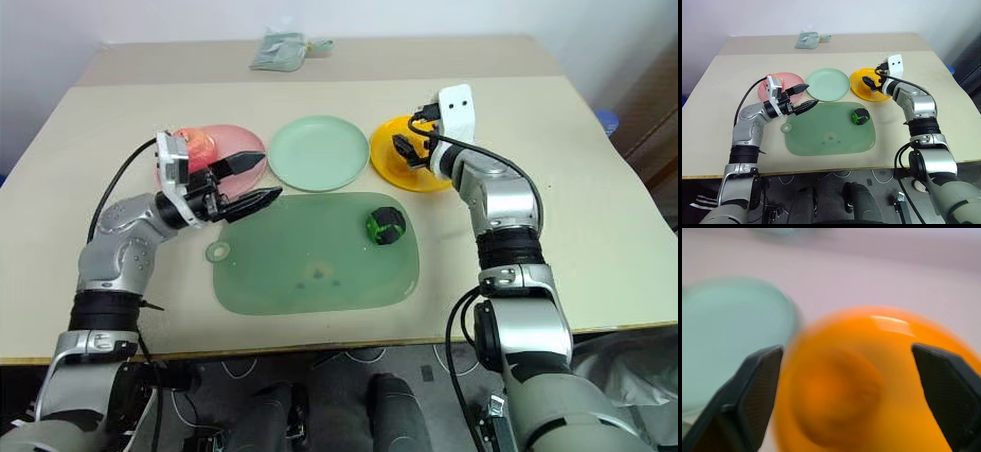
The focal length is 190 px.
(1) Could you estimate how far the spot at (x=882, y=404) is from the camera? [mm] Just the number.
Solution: 154
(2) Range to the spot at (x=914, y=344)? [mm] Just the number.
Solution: 100
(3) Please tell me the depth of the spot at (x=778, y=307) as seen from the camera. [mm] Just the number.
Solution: 246
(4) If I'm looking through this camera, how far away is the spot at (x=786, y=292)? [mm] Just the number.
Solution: 278
